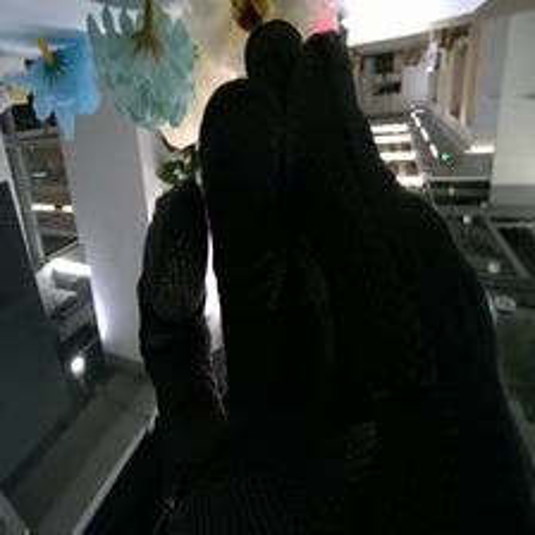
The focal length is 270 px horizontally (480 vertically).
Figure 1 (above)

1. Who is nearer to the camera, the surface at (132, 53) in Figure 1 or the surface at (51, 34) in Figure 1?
The surface at (132, 53) in Figure 1
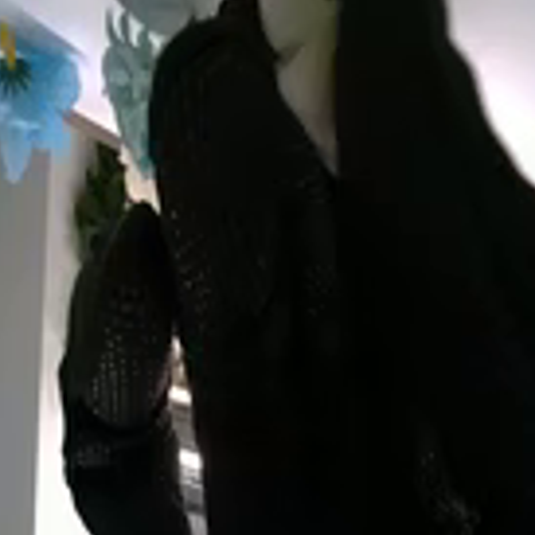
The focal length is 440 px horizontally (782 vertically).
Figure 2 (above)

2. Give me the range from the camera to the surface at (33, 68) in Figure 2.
Roughly 7.2 inches
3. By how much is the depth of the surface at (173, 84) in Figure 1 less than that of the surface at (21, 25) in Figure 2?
2.1 inches
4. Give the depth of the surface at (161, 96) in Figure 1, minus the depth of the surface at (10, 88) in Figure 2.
-2.5 inches
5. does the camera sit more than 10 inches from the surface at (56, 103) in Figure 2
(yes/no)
No
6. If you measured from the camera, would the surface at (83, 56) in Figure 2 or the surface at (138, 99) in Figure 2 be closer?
The surface at (138, 99) in Figure 2
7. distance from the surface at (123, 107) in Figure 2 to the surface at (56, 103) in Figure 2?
Roughly 2.5 inches
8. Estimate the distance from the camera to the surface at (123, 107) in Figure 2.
Roughly 5.1 inches
